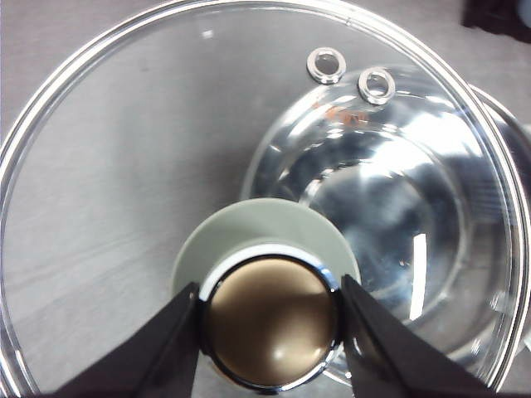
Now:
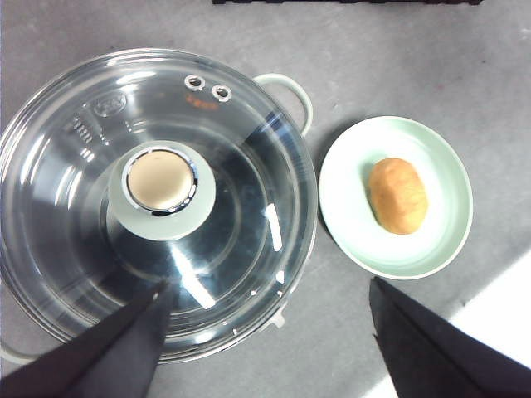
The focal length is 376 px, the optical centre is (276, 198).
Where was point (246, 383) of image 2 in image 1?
out of view
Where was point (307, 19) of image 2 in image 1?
out of view
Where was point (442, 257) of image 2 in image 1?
out of view
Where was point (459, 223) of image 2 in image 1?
out of view
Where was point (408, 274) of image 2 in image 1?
out of view
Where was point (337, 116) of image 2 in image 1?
out of view
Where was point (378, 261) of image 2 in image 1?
out of view
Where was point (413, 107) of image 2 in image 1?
out of view
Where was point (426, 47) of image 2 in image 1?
out of view
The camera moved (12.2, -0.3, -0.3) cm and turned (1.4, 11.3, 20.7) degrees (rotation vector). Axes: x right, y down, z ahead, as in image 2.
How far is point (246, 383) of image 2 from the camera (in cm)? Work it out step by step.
Match in image 1: out of view, so can't triangulate
Depth ≈ 40.9 cm
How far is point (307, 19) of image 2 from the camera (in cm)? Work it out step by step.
Match in image 1: out of view, so can't triangulate
Depth ≈ 51.7 cm
